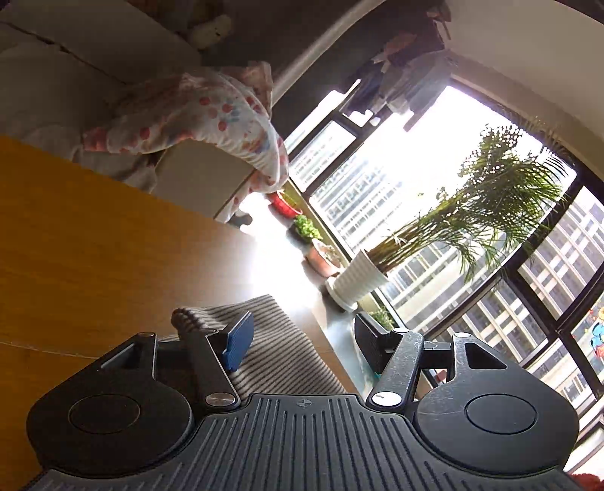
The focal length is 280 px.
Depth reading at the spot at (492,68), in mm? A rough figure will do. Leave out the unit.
1821

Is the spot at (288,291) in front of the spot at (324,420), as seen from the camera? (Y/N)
N

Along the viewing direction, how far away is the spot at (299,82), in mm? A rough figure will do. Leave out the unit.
1071

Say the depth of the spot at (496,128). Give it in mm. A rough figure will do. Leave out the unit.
1733

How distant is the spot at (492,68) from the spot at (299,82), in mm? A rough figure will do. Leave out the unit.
2212

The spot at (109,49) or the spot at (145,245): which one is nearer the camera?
spot at (145,245)

